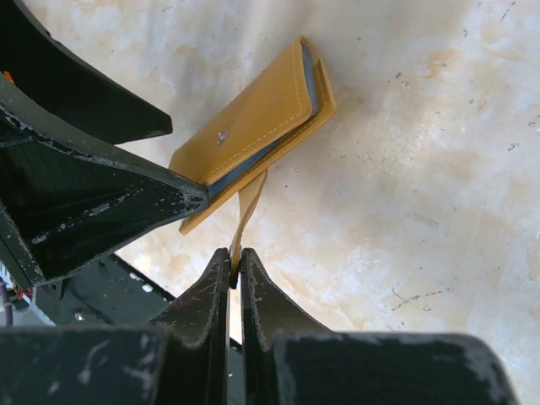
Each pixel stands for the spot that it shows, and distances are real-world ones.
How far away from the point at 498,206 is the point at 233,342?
13.9 centimetres

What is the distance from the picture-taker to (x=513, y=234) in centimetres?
17.4

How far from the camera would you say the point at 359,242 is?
0.684 ft

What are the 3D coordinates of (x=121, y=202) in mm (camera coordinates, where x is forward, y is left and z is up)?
(151, 63, 0)

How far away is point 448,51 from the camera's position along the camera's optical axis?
0.17 metres

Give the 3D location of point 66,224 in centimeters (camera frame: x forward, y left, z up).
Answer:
(14.2, 8.2, -0.9)

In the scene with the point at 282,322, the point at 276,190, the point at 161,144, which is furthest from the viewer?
the point at 161,144

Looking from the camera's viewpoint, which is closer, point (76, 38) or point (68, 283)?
point (76, 38)

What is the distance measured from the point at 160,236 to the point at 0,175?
6.68 inches

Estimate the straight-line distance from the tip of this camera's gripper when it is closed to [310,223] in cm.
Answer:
8.2

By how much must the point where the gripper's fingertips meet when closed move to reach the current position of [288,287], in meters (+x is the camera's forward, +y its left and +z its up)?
(0.086, -0.025, -0.033)

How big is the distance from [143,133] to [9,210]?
0.367 feet

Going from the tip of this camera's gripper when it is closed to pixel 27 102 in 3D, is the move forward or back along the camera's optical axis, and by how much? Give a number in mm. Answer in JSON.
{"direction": "back", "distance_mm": 37}

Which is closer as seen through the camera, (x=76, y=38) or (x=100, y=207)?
(x=100, y=207)

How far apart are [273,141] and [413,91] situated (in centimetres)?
7.9

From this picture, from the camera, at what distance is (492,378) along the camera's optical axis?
3.2 cm

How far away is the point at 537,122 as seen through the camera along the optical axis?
163mm

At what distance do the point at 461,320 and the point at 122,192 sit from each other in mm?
176

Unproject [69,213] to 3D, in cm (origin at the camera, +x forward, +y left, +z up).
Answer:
(14.1, 8.1, -0.5)

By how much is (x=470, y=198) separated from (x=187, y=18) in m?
0.20

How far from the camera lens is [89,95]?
195mm

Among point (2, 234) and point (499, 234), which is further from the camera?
point (499, 234)

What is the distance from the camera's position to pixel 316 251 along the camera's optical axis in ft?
0.73

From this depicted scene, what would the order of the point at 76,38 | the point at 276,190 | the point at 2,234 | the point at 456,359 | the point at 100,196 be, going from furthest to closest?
the point at 76,38, the point at 276,190, the point at 100,196, the point at 2,234, the point at 456,359

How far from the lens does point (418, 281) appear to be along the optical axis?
0.20 meters

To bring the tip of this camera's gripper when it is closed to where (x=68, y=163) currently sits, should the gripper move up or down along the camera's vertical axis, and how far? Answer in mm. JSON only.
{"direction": "up", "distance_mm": 36}

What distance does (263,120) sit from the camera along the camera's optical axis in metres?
0.16
